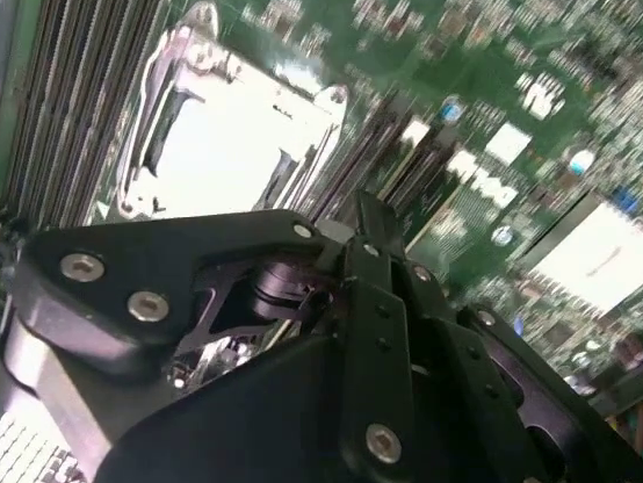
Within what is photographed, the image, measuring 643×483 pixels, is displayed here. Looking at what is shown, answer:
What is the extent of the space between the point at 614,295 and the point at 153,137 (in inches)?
8.17

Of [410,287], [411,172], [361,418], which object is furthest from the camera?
[411,172]

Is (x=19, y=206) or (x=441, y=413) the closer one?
(x=441, y=413)

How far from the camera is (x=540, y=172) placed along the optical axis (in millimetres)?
183

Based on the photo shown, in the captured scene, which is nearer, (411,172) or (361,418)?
(361,418)

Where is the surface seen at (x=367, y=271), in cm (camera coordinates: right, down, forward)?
(1.2, 0.8, 11.9)

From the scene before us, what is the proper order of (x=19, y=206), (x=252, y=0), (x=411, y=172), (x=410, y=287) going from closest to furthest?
(x=410, y=287)
(x=252, y=0)
(x=411, y=172)
(x=19, y=206)

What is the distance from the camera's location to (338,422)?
66 millimetres

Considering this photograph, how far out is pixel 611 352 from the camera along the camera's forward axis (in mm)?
227

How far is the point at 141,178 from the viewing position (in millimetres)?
201

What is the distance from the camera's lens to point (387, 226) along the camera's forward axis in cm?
15.4

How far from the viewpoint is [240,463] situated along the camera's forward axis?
61 mm

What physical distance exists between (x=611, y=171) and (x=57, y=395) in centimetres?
19.8

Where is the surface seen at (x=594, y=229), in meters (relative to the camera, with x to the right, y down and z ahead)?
(0.111, -0.005, 0.182)

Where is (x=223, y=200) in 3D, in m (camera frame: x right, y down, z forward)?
(-0.042, -0.018, 0.199)

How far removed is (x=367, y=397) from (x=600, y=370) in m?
0.22

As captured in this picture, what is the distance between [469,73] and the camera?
0.17m

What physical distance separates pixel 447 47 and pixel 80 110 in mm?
147

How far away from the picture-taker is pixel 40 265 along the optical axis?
0.07 m

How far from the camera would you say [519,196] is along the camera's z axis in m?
0.19

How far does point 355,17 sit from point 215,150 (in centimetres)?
7.4

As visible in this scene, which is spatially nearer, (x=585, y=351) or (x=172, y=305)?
(x=172, y=305)
